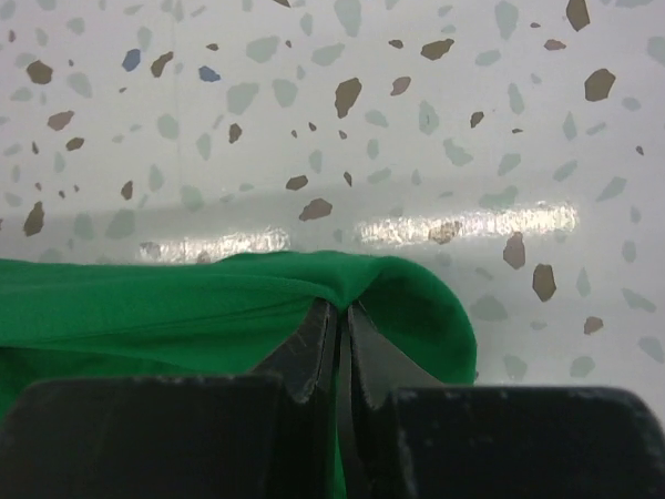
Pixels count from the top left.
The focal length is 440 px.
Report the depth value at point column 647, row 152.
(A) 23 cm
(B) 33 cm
(A)
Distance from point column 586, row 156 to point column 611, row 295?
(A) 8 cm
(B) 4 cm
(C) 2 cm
(A)
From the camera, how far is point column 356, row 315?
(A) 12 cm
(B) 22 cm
(A)
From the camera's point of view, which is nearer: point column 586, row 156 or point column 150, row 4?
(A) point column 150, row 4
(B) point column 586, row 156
(B)
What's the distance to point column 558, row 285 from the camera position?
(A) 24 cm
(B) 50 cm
(A)
